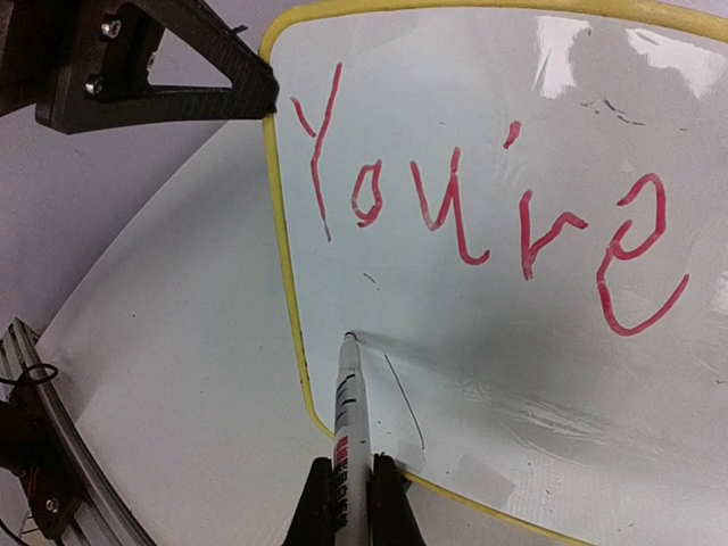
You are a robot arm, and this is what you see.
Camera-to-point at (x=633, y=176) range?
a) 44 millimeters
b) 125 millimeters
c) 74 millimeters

c) 74 millimeters

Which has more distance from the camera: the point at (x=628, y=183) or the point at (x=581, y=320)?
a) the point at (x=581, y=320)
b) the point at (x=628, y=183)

a) the point at (x=581, y=320)

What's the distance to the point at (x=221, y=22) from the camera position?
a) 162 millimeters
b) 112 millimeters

b) 112 millimeters

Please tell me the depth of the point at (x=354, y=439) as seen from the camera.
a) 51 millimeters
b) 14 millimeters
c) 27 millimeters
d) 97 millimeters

d) 97 millimeters

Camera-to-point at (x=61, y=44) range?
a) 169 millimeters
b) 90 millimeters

b) 90 millimeters

